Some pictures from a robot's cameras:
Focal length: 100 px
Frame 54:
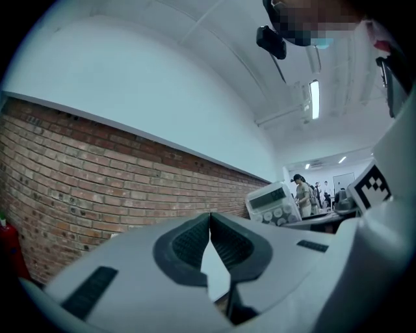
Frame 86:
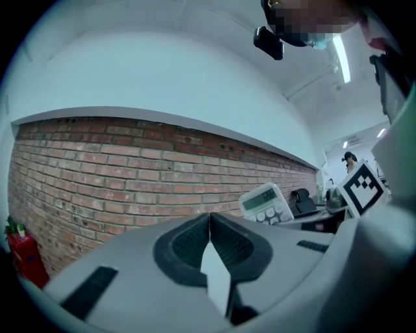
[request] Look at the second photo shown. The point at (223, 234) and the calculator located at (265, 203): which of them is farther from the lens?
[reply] calculator located at (265, 203)
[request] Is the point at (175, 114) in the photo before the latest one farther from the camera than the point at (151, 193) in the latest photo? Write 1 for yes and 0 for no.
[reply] 1
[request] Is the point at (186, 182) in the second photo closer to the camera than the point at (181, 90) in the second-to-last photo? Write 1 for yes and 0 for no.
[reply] 1
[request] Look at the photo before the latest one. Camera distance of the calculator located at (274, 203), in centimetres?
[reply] 16.2
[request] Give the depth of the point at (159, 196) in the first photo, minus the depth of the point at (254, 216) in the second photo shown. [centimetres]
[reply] 48.6
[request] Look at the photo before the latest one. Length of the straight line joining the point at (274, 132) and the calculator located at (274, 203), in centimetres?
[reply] 366.0
